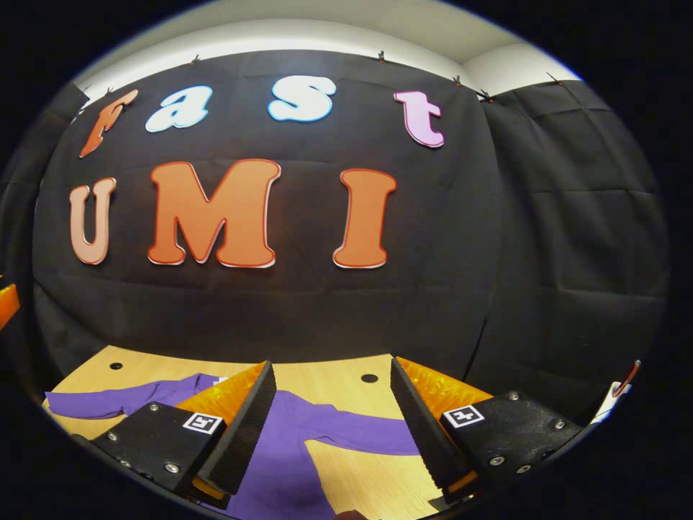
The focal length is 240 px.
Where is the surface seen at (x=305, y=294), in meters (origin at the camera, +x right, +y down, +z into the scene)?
(-0.111, 0.106, 0.618)

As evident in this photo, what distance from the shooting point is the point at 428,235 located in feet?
2.263

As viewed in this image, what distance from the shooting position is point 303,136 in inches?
19.93

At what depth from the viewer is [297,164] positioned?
0.518 m

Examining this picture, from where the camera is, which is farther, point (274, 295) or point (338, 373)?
point (338, 373)

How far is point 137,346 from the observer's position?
495 millimetres

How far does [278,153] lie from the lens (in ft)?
1.633

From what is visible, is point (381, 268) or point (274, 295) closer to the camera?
point (274, 295)

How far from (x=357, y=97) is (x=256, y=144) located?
13.27 inches

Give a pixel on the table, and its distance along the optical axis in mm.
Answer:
[330,375], 628 mm

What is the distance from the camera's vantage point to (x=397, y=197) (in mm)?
626

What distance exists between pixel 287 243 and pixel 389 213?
0.294 meters

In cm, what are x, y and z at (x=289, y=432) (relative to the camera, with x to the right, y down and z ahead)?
(-10.9, 41.2, 34.7)

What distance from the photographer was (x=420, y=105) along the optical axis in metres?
0.573

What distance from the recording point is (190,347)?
0.563 metres

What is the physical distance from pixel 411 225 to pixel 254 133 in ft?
1.710

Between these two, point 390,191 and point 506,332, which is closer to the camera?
point 390,191

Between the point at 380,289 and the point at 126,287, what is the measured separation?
786mm
